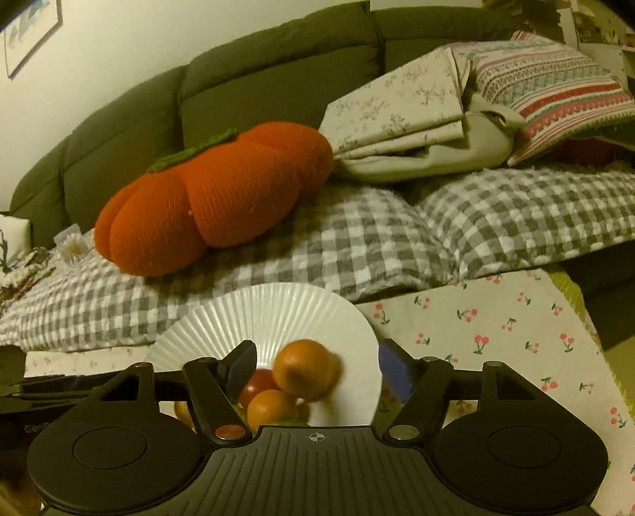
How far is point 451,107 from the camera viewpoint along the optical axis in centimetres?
33.2

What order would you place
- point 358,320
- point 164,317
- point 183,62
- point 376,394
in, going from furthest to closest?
point 183,62, point 164,317, point 358,320, point 376,394

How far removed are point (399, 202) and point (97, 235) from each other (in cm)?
42.7

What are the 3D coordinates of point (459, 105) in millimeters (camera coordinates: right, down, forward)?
(195, -233, 326)

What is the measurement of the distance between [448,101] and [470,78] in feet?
0.389

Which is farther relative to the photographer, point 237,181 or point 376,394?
point 237,181

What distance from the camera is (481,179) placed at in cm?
34.5

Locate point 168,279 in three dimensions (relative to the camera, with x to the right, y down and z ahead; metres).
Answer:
(-0.186, 0.006, 0.337)

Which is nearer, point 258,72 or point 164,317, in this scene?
point 164,317

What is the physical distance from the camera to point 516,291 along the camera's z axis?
0.227 meters

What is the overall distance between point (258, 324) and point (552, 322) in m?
0.268

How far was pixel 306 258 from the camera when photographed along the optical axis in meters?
0.313

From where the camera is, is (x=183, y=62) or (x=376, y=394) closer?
(x=376, y=394)

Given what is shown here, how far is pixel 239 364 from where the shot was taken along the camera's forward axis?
11.4cm

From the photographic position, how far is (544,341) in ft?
0.602

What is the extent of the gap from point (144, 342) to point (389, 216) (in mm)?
339

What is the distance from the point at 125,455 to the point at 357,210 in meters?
0.351

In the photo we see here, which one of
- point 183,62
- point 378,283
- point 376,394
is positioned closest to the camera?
point 376,394

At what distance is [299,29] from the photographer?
1.976ft

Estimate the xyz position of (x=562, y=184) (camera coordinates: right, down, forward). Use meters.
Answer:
(0.330, -0.121, 0.284)

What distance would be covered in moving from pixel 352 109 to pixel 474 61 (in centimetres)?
25.6

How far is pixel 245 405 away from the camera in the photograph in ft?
0.655

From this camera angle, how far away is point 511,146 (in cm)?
33.3
